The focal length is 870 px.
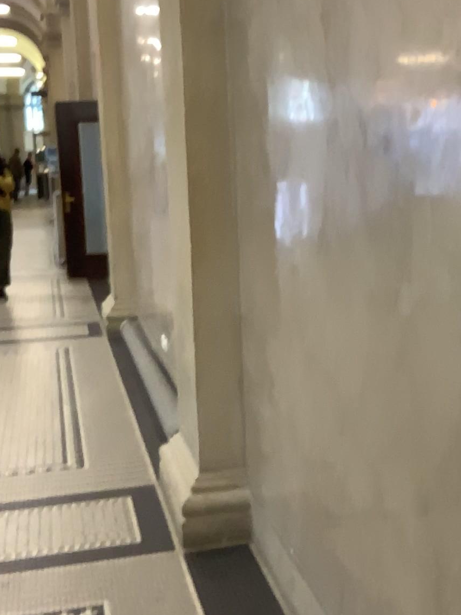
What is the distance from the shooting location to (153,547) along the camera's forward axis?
3.42 m

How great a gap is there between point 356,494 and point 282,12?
4.38ft

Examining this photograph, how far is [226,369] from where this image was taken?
131 inches

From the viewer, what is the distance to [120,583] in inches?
124

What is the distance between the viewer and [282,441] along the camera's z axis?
280 cm

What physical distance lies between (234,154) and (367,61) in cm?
131

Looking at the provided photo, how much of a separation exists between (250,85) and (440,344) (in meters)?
1.52

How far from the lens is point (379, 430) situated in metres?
1.95

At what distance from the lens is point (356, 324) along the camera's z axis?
6.75ft

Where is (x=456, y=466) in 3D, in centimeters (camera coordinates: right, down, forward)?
(41, 29, 156)

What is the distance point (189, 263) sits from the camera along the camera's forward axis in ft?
11.2

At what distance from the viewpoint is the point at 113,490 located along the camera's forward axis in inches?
158

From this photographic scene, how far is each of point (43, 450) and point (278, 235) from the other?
2.43 meters

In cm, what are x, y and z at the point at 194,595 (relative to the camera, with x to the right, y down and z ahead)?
(-13, 100, 303)

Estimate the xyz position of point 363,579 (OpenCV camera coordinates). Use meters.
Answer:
(0.33, 0.67, 2.12)

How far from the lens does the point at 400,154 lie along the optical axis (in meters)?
1.73
